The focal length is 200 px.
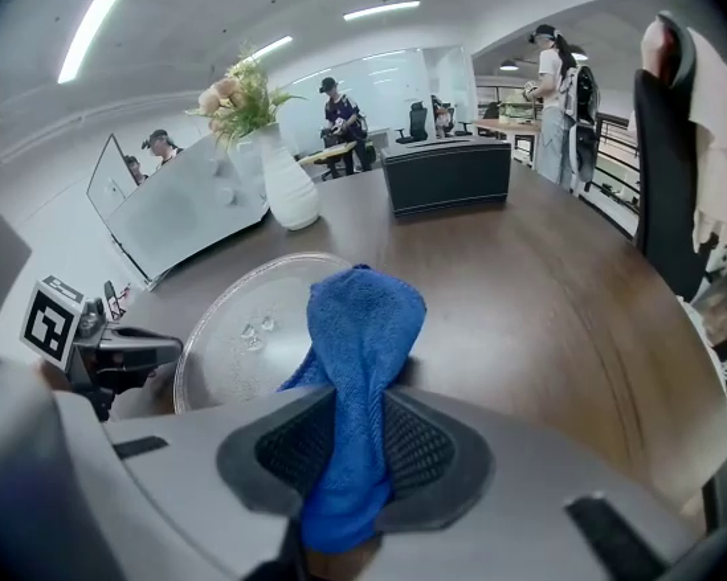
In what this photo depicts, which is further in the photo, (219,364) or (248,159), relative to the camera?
(248,159)

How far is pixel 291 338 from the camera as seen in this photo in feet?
0.614

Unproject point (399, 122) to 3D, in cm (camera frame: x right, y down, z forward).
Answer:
(82.5, -376.3, 364.8)

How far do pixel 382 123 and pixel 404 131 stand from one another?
547 mm

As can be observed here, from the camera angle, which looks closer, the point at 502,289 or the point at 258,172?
the point at 502,289

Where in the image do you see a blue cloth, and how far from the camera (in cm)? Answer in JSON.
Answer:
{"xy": [362, 339], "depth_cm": 11.0}

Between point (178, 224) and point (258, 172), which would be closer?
point (178, 224)

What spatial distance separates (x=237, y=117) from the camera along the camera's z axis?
21.5 centimetres

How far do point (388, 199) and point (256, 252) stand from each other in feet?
0.967

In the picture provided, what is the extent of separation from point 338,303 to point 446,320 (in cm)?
10.4

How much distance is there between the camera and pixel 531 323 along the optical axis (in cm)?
14.5

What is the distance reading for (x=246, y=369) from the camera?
172 mm

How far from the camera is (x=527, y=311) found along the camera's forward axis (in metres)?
0.153

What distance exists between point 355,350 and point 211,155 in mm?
524

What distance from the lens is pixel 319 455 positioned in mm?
85

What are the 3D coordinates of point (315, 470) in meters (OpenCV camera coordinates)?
(-0.024, 0.094, 0.082)

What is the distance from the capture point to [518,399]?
0.111m

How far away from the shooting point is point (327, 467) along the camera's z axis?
0.093 m
